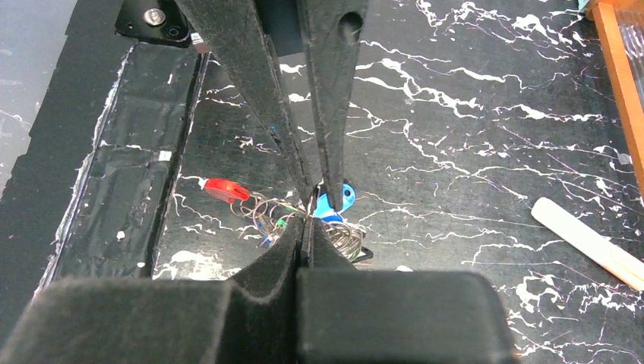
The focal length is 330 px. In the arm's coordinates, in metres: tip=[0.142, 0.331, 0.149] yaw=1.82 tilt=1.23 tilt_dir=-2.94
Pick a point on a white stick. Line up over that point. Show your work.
White stick: at (611, 257)
Going straight down, the gripper lands at: (291, 262)
Error right in the image ~ 0.290 m
Error up in the image ~ 0.003 m
Image right, in the arm's axes = (cos(yaw), sin(yaw)) = (cos(1.82), sin(1.82)) = (-0.247, 0.969)
Image up, in the arm's axes = (-sin(yaw), cos(yaw)) = (-0.969, -0.247)
Move = error right * image right + error up * image up = 0.290 * (-0.247, 0.969) + 0.003 * (-0.969, -0.247) = (-0.075, 0.280) m
Target = tip + move = (0.142, 0.331) + (-0.075, 0.280) = (0.067, 0.611) m
Length of the move = sqrt((-0.075)**2 + 0.280**2) = 0.290 m
Lined up to begin with (within 0.02 m)? 0.290 >= 0.02, so no
